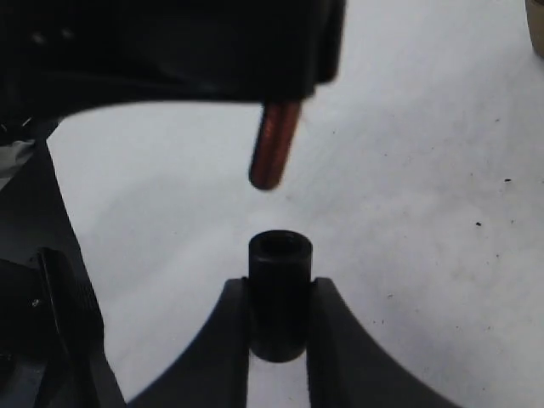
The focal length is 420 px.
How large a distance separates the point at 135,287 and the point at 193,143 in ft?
0.489

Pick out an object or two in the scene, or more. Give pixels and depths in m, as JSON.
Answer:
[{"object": "black sleeve", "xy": [280, 297], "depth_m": 0.107}]

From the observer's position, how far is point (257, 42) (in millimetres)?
71

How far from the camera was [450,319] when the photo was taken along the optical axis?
0.234 m

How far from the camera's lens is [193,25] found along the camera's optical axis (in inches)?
2.82

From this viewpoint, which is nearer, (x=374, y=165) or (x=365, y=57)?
(x=374, y=165)

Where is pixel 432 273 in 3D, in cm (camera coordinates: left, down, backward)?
(-9.3, 5.2, -24.8)

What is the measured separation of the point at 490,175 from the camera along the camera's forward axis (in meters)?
0.253

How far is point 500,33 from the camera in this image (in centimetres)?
28.8

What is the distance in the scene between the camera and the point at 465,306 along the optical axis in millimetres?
232

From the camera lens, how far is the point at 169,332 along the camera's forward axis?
1.109ft

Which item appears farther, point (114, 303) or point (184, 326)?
point (114, 303)

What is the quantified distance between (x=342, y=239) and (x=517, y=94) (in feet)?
0.474

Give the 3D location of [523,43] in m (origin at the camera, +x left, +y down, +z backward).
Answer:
(-0.163, -0.094, -0.276)

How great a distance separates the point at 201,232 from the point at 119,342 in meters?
0.118

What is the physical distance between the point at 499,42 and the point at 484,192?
0.111 m

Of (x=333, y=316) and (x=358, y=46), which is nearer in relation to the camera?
(x=333, y=316)

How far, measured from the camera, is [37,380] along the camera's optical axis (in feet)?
1.293
